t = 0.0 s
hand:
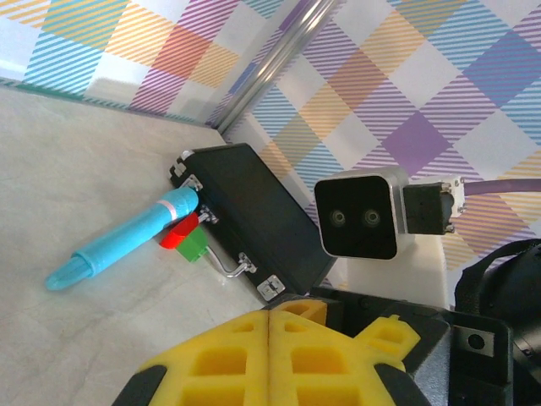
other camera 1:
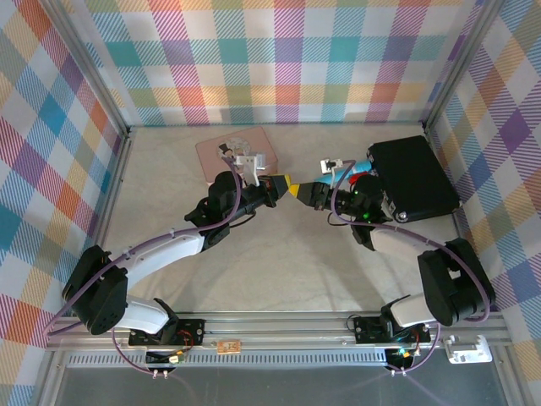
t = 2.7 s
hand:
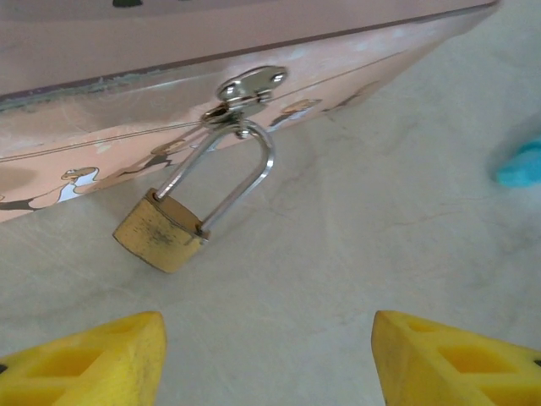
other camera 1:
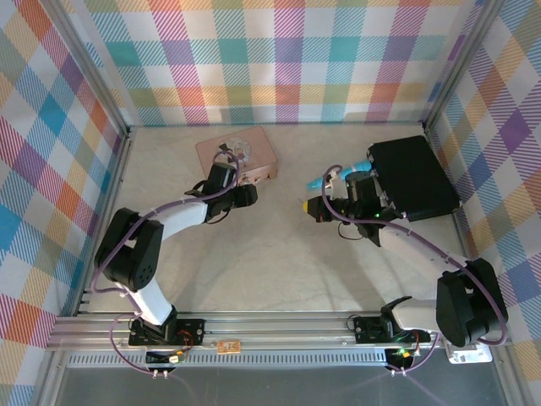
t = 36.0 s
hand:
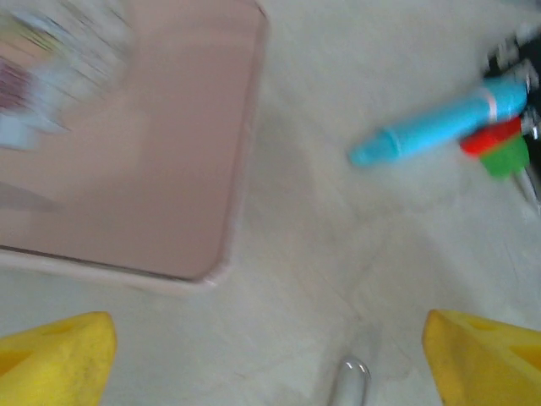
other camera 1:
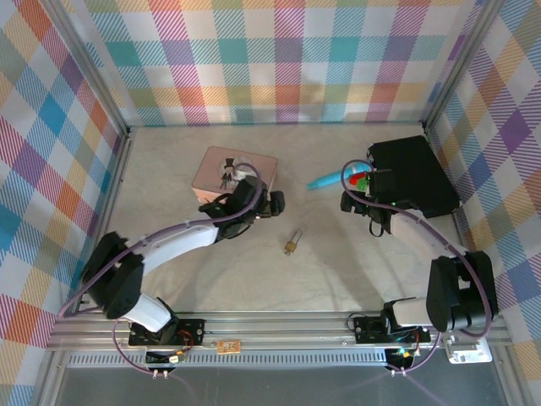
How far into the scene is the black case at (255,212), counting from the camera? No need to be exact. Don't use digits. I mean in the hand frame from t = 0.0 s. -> Five hundred thirty-one millimetres.
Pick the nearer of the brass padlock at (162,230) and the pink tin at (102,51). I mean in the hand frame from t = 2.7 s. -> The pink tin.
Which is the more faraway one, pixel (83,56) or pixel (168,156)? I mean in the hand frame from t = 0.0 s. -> Pixel (168,156).
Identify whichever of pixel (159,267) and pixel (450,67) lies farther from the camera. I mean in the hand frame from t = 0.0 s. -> Pixel (450,67).
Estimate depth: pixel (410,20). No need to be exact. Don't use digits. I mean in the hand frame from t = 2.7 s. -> One hundred seven millimetres.
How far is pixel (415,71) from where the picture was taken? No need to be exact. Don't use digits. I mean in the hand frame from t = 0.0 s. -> Six hundred four millimetres.
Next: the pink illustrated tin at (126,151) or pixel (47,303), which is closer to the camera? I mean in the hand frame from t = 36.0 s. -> The pink illustrated tin at (126,151).
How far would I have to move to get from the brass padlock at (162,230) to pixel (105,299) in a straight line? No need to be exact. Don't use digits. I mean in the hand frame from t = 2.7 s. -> Forty millimetres.
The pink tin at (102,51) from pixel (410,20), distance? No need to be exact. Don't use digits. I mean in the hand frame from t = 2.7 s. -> Ninety-four millimetres.
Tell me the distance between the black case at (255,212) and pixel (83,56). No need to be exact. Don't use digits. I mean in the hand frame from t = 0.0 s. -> Three hundred forty-nine millimetres.
